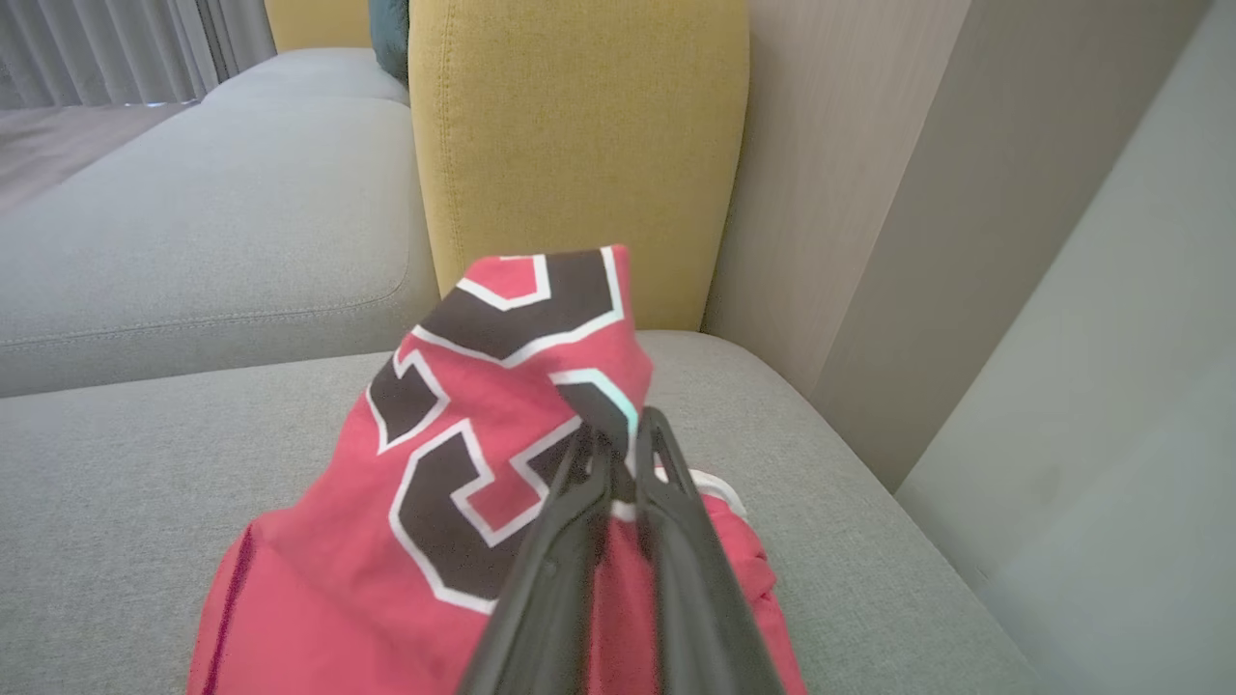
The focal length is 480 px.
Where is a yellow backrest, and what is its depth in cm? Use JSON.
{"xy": [581, 95], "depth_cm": 37.8}
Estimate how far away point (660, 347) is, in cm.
45.0
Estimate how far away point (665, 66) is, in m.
0.38
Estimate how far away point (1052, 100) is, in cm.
31.0
